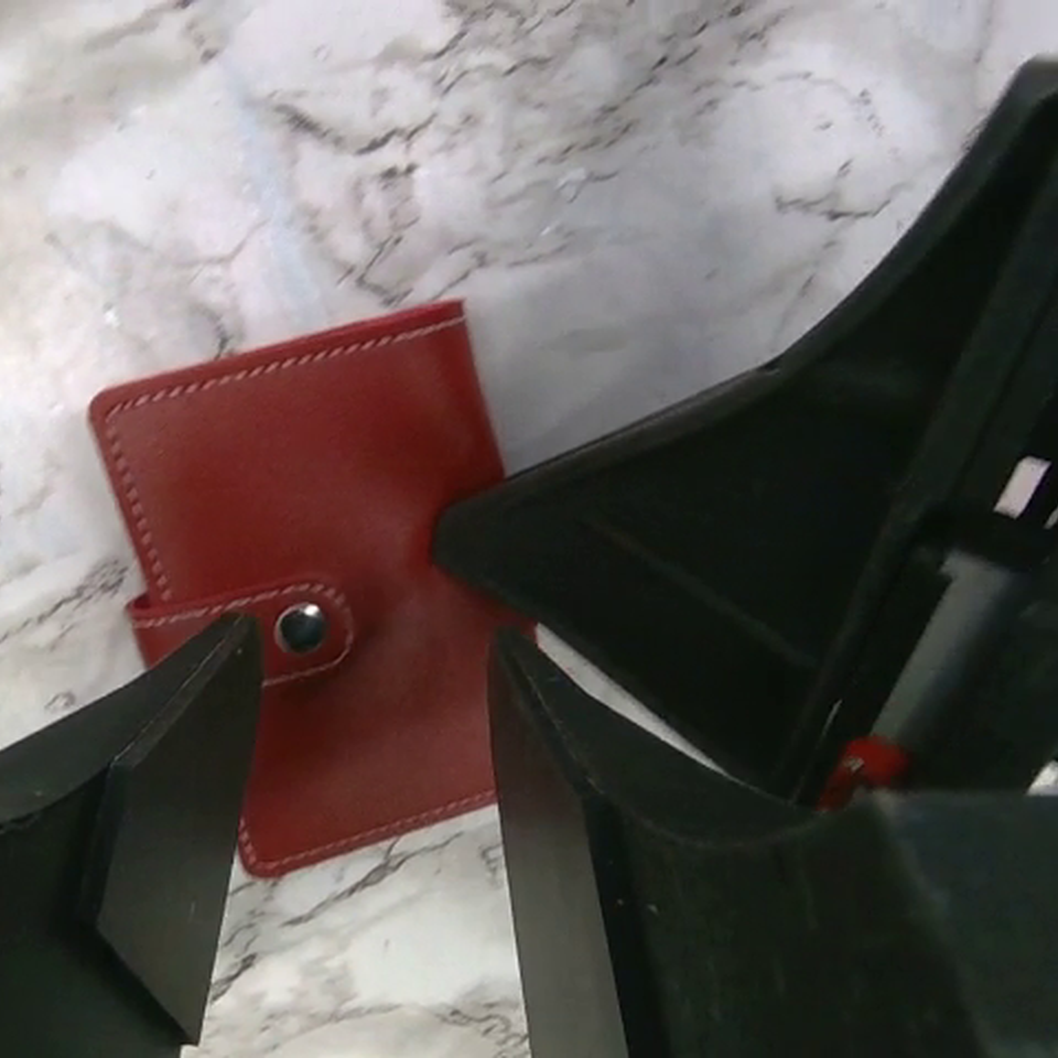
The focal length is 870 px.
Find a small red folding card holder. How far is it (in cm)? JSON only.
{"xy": [287, 474], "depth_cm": 16.6}
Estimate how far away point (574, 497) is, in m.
0.153
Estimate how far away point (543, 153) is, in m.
0.178
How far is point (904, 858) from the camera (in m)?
0.032
